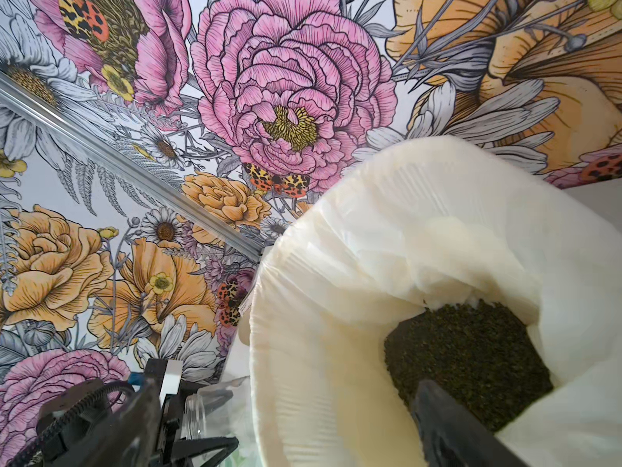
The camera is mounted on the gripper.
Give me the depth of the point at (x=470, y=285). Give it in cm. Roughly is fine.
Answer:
38cm.
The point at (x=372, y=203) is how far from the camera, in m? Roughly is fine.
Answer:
0.29m.
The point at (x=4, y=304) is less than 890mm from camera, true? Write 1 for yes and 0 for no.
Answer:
1
